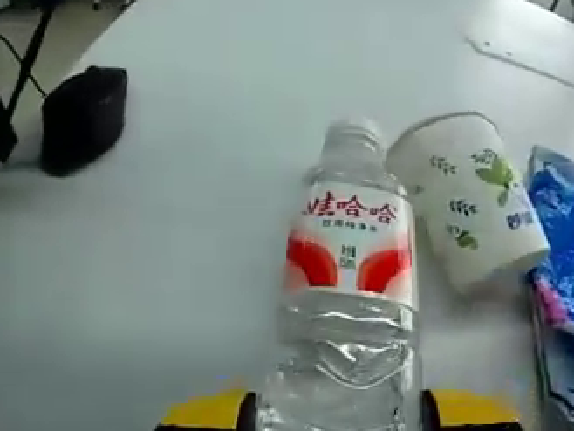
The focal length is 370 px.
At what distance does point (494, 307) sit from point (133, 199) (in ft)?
0.686

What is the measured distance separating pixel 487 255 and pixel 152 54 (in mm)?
312

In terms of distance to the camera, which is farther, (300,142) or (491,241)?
(300,142)

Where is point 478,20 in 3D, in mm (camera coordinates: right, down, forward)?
(309, -338, 497)

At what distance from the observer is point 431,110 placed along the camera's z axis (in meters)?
0.282

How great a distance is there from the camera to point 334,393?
0.095m

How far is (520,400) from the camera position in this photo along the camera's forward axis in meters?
0.139

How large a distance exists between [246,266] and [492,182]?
0.122 meters

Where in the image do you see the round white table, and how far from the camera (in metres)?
(225,44), 0.319 metres

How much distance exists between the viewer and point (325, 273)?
4.43 inches

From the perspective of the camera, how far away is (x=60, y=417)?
0.399 ft

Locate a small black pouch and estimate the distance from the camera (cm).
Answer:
(86, 117), 19.7 cm

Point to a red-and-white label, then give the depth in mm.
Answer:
[351, 241], 118 mm

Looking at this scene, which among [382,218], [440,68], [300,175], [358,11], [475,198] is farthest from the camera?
[358,11]

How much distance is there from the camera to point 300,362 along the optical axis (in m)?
0.100

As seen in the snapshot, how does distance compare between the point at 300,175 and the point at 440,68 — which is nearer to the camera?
the point at 300,175

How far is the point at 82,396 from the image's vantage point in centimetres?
13.0

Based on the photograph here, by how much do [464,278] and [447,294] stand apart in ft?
0.104

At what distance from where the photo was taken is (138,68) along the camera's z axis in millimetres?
285

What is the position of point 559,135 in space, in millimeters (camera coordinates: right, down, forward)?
(277, -88, 298)
